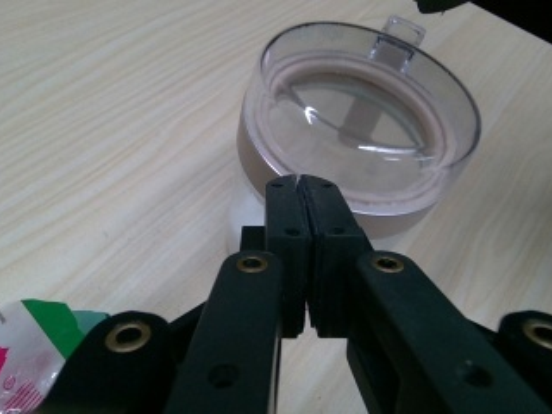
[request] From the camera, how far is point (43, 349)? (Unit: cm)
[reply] It's roughly 12 centimeters from the lens.
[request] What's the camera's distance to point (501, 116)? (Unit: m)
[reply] The camera is 0.31 meters from point (501, 116).
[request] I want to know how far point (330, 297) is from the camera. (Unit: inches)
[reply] Roughly 3 inches.
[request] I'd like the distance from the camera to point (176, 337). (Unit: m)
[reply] Somewhere near 0.07 meters.
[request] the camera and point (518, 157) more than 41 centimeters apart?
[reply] No
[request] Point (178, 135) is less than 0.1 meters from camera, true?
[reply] No
